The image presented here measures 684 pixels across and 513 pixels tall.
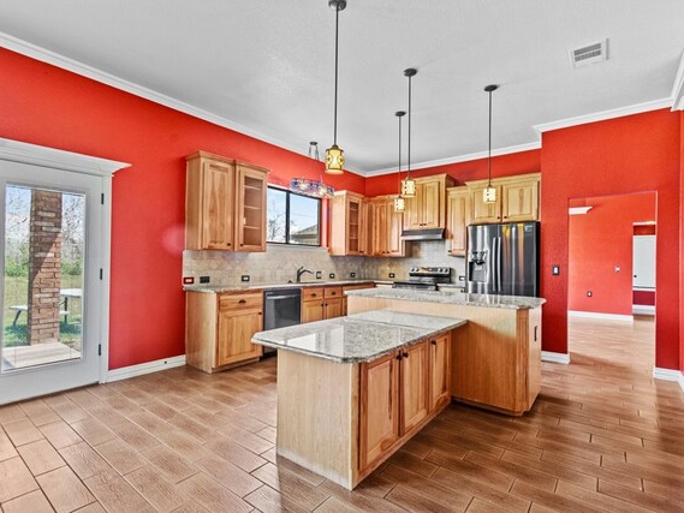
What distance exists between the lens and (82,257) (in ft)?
11.5

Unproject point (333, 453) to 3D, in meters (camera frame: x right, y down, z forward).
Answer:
(-0.04, 1.11, 2.03)

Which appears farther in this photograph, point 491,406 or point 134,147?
point 134,147

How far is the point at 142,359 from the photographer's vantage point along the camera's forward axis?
3910mm

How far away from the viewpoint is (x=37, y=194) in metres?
3.24

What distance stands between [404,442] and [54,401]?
296 centimetres

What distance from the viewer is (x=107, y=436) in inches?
100

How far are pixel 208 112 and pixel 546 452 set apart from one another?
15.6 ft

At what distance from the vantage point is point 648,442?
8.08 ft

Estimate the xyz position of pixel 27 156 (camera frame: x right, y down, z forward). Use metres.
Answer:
(-2.65, -0.84, 3.12)

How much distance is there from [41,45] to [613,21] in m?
4.60

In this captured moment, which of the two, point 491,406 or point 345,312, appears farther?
point 345,312

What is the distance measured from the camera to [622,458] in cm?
227

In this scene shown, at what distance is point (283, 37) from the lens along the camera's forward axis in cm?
294

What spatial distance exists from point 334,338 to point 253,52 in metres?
2.56

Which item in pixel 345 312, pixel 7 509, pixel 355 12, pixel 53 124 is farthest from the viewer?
pixel 345 312

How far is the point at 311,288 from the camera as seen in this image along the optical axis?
16.7 ft

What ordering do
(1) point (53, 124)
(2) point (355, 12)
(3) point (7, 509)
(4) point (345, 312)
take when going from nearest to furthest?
1. (3) point (7, 509)
2. (2) point (355, 12)
3. (1) point (53, 124)
4. (4) point (345, 312)

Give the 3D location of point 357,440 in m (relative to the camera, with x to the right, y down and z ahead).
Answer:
(0.09, 1.01, 1.97)

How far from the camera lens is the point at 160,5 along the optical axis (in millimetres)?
2617

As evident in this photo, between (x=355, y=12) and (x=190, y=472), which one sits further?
(x=355, y=12)

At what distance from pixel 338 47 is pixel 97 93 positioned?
241 cm

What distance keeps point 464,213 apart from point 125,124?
4601 millimetres
